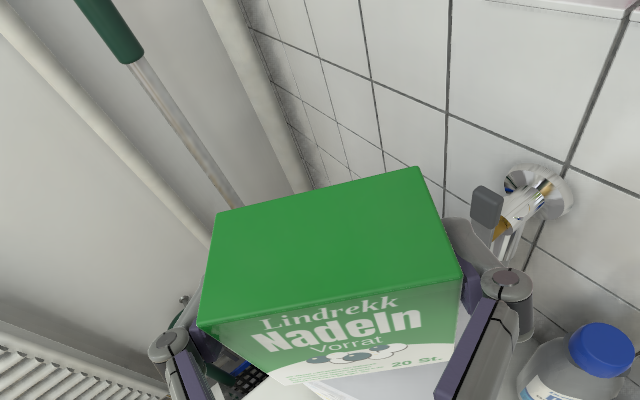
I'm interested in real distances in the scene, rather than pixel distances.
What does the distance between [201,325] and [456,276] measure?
0.244 feet

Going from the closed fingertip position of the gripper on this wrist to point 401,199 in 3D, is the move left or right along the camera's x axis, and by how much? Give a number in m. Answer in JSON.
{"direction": "right", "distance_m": 0.022}

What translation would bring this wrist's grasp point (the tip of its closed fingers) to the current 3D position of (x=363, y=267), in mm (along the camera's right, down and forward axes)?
(8, -6, -31)

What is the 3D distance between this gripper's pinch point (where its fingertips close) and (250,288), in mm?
37

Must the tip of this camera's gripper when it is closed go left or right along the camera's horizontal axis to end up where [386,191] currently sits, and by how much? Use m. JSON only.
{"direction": "right", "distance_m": 0.018}

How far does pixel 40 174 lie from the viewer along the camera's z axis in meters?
0.56

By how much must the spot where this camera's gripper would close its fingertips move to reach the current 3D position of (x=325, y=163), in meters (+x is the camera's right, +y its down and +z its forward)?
(0.008, -0.107, 0.603)

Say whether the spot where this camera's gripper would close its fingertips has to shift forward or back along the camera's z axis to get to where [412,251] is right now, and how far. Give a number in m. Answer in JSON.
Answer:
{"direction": "back", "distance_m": 0.032}

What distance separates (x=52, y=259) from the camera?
2.131ft

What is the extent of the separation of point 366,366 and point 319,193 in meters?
0.08

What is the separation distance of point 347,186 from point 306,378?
0.301 feet

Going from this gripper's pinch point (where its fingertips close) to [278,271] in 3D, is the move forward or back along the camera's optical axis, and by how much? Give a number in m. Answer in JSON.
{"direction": "back", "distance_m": 0.024}

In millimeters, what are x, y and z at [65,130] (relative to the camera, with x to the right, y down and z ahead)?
(-426, -116, 550)

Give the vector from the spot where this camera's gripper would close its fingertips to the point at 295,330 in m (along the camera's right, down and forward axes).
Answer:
(-0.013, 0.016, -0.021)

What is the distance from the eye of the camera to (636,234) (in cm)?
23.6

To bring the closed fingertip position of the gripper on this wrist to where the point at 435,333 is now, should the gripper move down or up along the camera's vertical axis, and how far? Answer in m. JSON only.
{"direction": "down", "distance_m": 0.022}

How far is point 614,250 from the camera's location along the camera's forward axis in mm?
258

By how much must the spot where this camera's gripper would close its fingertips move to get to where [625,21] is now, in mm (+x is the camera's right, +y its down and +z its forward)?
(158, -121, 48)

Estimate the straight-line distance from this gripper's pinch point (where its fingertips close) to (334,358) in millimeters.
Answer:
37

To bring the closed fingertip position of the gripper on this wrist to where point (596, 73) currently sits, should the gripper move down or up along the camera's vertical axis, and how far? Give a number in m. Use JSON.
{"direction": "up", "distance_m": 0.102}
